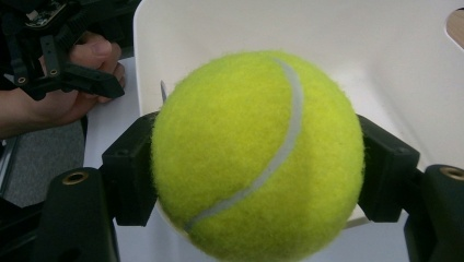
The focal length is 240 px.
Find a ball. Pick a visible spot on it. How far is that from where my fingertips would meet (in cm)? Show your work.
Where the fingertips would meet: pixel (250, 144), depth ≈ 11.2 cm
Ball: pixel (257, 156), depth ≈ 6.0 cm
Forward = object depth - fingertip depth = 6.0 - 11.2 = -5.2 cm
Right of the fingertips ≈ -0.2 cm
Down from the fingertips ≈ 0.0 cm
Distance = sqrt(forward^2 + right^2 + down^2) = sqrt((-5.2)^2 + (-0.2)^2 + 0.0^2) = 5.2 cm
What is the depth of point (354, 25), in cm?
24.7
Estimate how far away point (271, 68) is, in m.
0.068
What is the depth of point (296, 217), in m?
0.061
